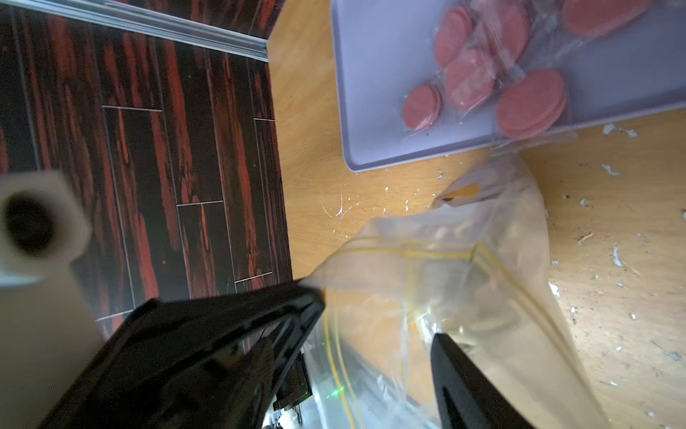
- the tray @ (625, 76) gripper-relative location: Right 169 millimeters, then up 92 millimeters, then forward 105 millimeters.
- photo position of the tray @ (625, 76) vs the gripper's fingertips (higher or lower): Higher.
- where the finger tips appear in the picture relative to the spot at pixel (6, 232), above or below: Below.
